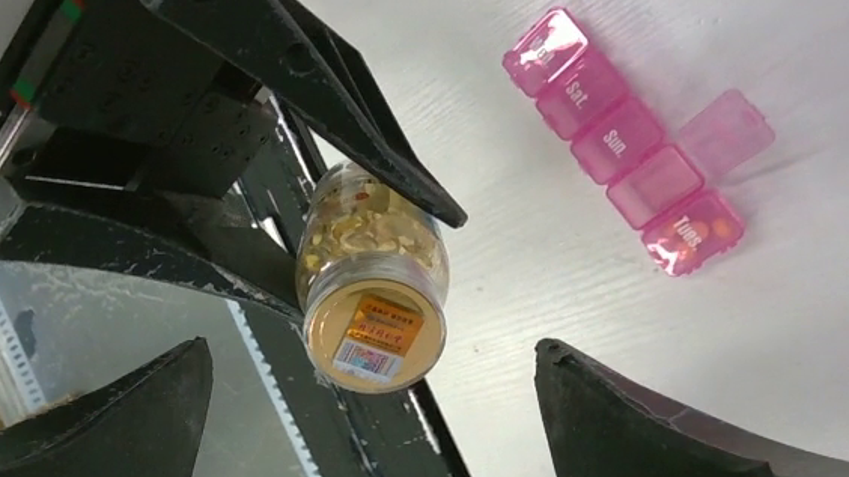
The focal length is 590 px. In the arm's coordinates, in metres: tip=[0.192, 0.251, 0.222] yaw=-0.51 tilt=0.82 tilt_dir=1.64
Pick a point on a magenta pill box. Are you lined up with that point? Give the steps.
Magenta pill box: pixel (658, 173)
Going straight down, the gripper lands at: (396, 337)
Error right in the image ≈ 0.046 m
Error up in the image ≈ 0.039 m
Image right, in the arm's axes = (cos(yaw), sin(yaw)) = (cos(-0.51), sin(-0.51)) = (0.873, -0.488)
Image up, in the arm's axes = (-sin(yaw), cos(yaw)) = (0.488, 0.873)
Move = error right × image right + error up × image up = 0.046 × (0.873, -0.488) + 0.039 × (0.488, 0.873) = (0.059, 0.012) m
Goal = tip + move = (0.192, 0.251) + (0.059, 0.012) = (0.251, 0.263) m
Length of the move = √(0.059² + 0.012²) = 0.060 m
Lined up (within 0.02 m)? 0.060 ≥ 0.02, so no
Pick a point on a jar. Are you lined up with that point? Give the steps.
Jar: pixel (374, 267)
Going straight down, the gripper lands at: (396, 337)
Error right in the image ≈ -0.007 m
Error up in the image ≈ 0.019 m
Image right, in the arm's axes = (cos(yaw), sin(yaw)) = (cos(-0.51), sin(-0.51)) = (0.873, -0.488)
Image up, in the arm's axes = (-sin(yaw), cos(yaw)) = (0.488, 0.873)
Move = error right × image right + error up × image up = -0.007 × (0.873, -0.488) + 0.019 × (0.488, 0.873) = (0.003, 0.020) m
Goal = tip + move = (0.192, 0.251) + (0.003, 0.020) = (0.195, 0.271) m
Length of the move = √(0.003² + 0.020²) = 0.02022 m
Lined up (within 0.02 m)? 0.02022 ≥ 0.02, so no
